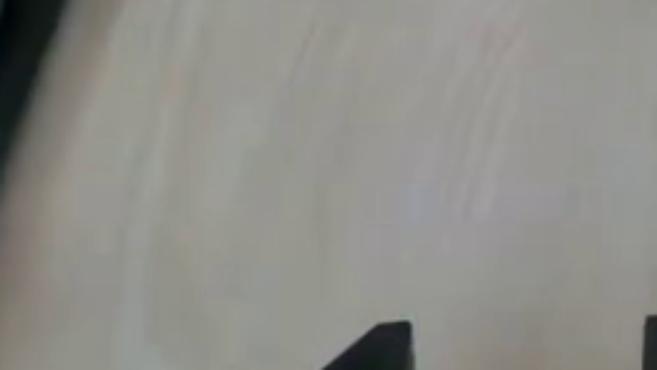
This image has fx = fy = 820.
Q: Taking 3 inches as the threshold, is pixel [479, 132] beyond it from the camera? Reply YES or NO.
A: YES.
Q: Estimate the distance from the camera to pixel [21, 94]. Answer in a sentence.
A: I'd estimate 7.5 inches.
Q: Distance of pixel [124, 255] from the lens? Answer in a sentence.
A: I'd say 7.1 inches.
